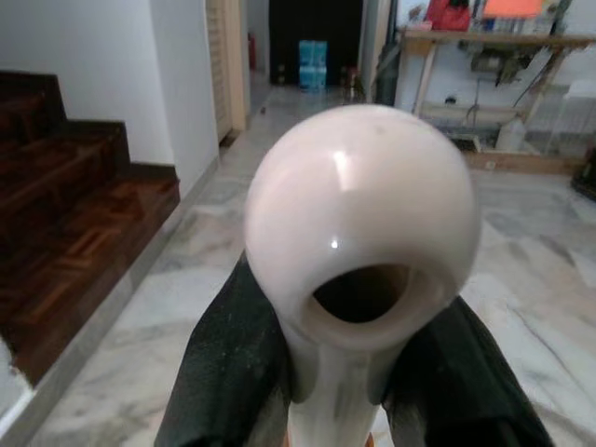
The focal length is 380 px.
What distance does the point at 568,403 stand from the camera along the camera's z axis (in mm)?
876

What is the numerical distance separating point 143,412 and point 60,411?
0.183 metres

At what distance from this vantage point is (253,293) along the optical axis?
0.213 feet

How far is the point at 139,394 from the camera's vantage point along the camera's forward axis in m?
0.869

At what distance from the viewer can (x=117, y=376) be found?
90.4 cm

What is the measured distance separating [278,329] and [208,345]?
1.2cm

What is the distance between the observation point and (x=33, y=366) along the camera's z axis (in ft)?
2.581

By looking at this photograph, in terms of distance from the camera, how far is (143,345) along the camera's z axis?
98.0 cm

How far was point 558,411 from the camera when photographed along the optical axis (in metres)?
0.859

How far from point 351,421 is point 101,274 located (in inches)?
41.08

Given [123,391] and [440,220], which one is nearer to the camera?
[440,220]

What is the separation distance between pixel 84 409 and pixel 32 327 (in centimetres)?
21.3

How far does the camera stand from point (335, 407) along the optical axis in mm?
78

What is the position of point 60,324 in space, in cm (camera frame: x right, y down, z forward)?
(-53.5, 22.3, 84.7)

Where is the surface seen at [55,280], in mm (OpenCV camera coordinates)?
(-602, 138, 930)

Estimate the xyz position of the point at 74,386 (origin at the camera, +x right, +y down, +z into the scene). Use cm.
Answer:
(-52.3, 37.7, 87.9)

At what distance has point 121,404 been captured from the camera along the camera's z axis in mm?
850

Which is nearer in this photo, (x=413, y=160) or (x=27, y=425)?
(x=413, y=160)

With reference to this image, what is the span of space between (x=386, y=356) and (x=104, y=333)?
1107 mm

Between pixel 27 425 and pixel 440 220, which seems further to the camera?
pixel 27 425

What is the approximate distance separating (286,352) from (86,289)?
40.17 inches
